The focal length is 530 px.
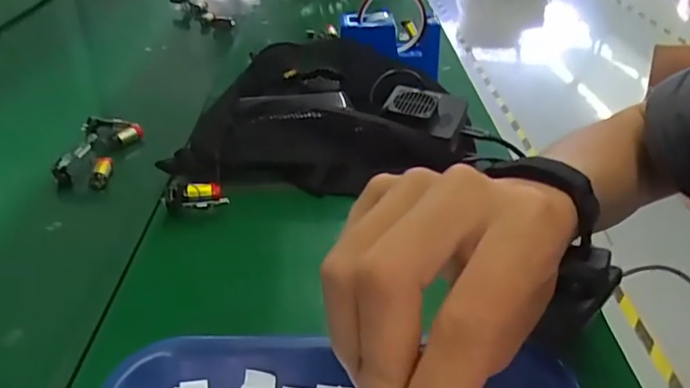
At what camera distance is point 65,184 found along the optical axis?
19.99 inches

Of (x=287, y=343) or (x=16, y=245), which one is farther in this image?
(x=16, y=245)

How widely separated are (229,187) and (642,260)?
15.63 inches

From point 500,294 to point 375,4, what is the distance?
62.2 centimetres

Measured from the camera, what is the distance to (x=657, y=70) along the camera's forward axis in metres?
2.015

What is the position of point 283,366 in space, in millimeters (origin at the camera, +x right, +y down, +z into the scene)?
(-35, 98, 303)

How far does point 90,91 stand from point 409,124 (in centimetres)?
106.1

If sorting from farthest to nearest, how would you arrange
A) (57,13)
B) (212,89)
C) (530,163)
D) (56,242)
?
(57,13), (212,89), (56,242), (530,163)

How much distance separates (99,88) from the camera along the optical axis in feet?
4.226

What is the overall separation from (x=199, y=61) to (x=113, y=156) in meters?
0.420

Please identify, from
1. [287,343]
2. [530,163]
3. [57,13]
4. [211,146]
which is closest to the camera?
[530,163]

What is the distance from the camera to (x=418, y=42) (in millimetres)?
719

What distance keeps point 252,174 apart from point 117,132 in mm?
196

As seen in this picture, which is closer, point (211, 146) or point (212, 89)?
point (211, 146)

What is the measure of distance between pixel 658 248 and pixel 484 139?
0.633 ft

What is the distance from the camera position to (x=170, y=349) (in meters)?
0.303

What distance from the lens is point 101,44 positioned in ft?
3.932

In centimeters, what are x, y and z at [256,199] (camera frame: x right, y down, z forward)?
(-8.0, 0.5, 48.5)

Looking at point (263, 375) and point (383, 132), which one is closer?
point (263, 375)

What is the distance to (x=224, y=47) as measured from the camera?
89.8 centimetres

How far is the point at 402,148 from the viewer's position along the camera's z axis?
0.488 m

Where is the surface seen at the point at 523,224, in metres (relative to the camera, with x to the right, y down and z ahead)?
(0.053, 0.009, 0.156)

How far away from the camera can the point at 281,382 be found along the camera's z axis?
302mm
